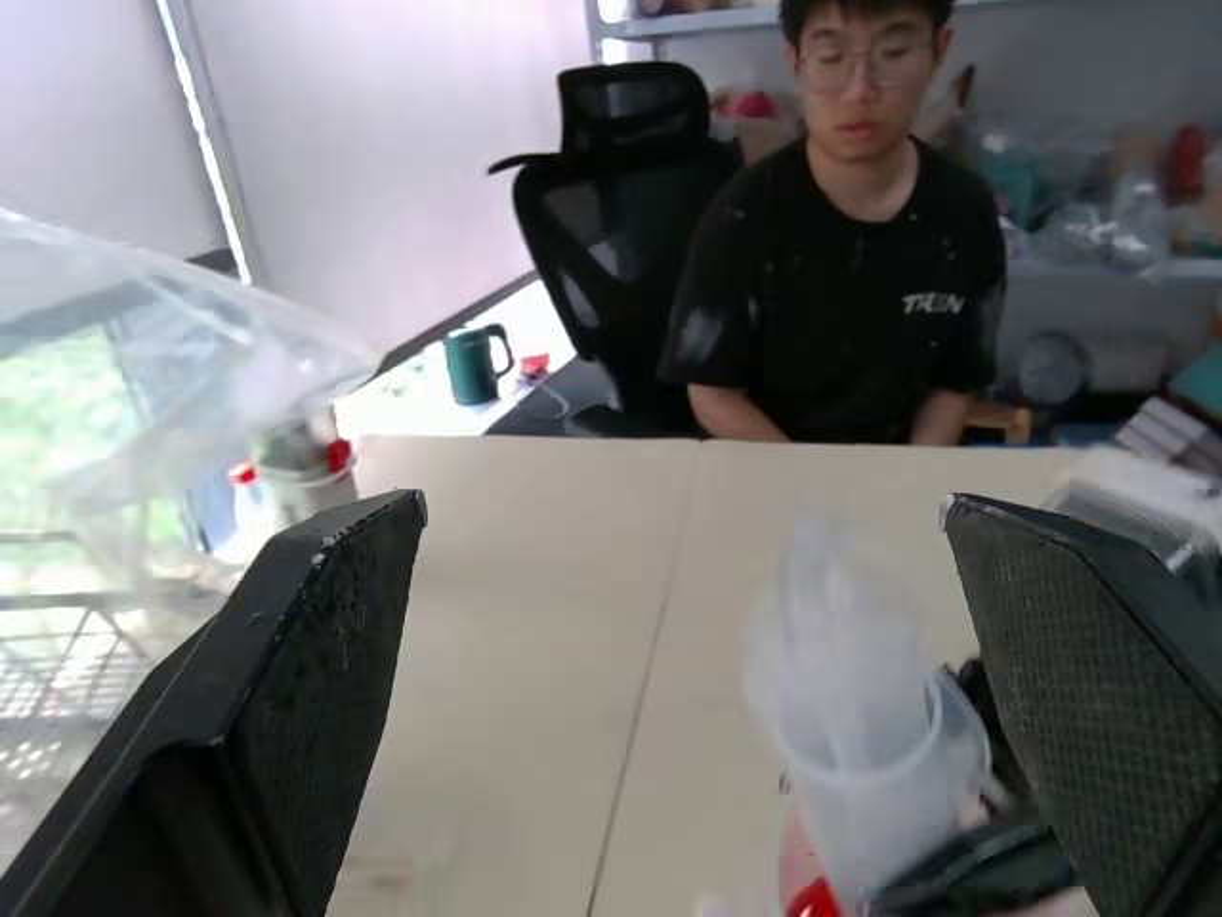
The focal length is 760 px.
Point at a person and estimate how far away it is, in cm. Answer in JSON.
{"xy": [860, 249], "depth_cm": 91.3}
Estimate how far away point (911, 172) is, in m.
0.89
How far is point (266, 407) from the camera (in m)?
0.29
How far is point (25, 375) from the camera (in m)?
0.28
